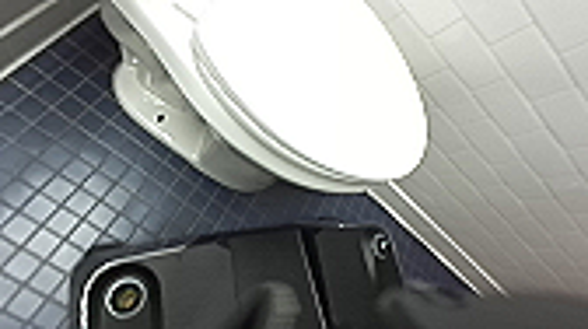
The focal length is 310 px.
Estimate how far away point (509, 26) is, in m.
0.56
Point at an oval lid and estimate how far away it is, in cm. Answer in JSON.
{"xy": [302, 54], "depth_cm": 48.7}
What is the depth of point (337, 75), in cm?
51.6
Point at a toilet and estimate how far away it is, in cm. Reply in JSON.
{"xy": [267, 82], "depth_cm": 44.1}
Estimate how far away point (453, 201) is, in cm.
102.1
